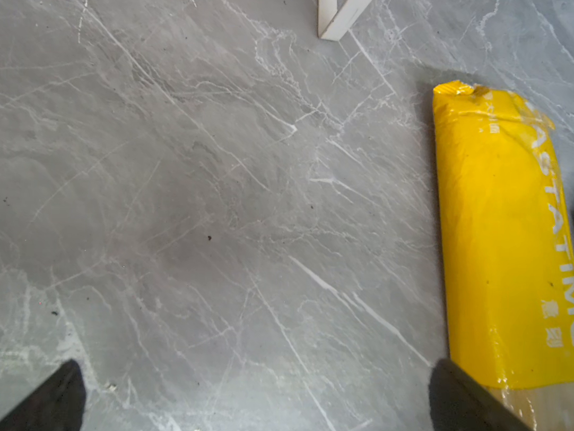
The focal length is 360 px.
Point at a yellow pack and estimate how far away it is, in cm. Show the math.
Location: (517, 320)
Opposite edges: (442, 242), (569, 223)
Size in the image = √((569 - 442)² + (242 - 223)²) = 128 px
Physical size ≈ 7.1 cm
Distance from the camera = focal length · physical size / size in the image = 360 · 7.1 / 128 = 20.0 cm
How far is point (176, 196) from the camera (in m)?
0.184
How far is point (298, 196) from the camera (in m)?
0.198
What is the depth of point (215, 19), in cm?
20.3
